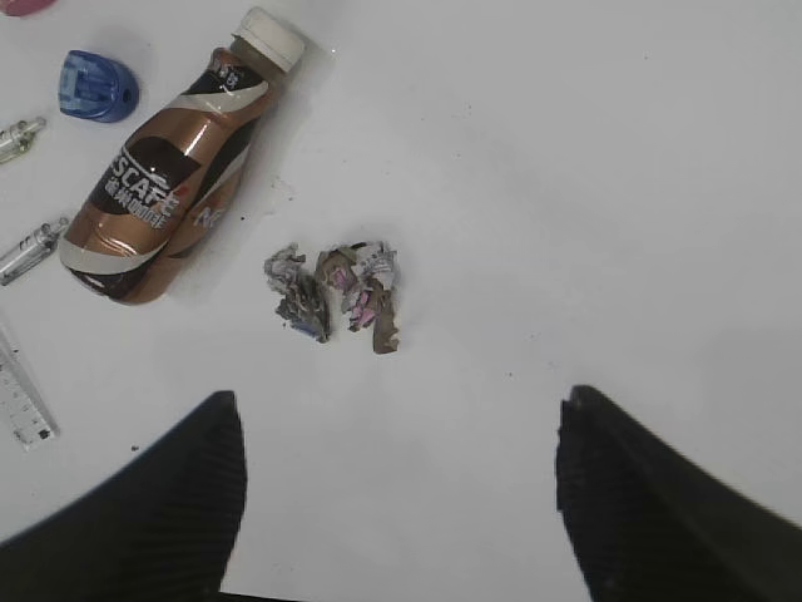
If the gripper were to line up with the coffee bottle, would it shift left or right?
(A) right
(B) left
B
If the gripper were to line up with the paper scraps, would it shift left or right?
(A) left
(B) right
A
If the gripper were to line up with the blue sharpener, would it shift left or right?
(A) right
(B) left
B
